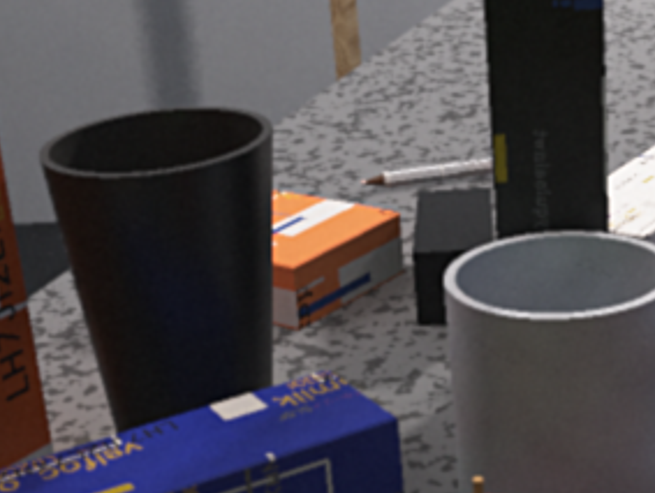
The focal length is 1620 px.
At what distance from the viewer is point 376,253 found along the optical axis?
692 mm

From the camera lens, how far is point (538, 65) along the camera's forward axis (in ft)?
1.607

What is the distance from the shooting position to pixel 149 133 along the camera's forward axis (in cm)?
57.2

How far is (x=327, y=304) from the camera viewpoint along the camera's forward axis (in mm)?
671

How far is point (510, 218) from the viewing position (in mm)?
508

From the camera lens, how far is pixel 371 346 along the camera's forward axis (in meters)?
0.640

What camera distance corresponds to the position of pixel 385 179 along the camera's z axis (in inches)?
32.25

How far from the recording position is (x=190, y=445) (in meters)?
0.485
